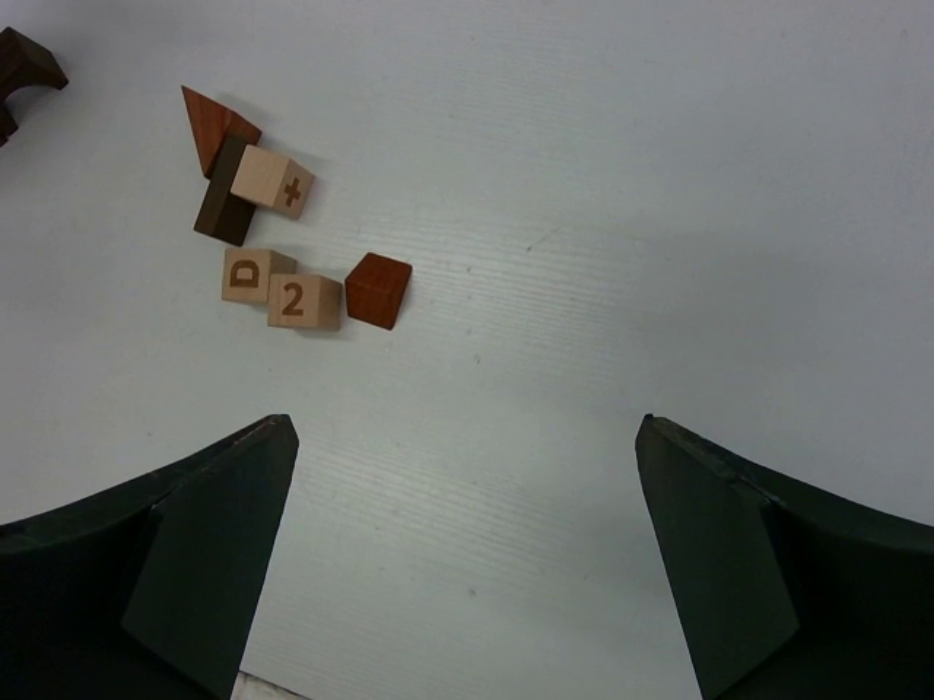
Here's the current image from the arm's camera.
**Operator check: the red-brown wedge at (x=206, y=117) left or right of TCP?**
left

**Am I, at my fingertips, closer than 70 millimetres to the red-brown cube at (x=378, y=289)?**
nope

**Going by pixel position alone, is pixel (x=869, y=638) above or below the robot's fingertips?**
below

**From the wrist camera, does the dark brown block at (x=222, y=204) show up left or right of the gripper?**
left

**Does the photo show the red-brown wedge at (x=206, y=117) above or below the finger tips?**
above

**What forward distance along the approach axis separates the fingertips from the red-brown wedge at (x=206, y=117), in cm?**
23.4 centimetres

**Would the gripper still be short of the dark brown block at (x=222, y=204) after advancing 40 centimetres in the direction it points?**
nope

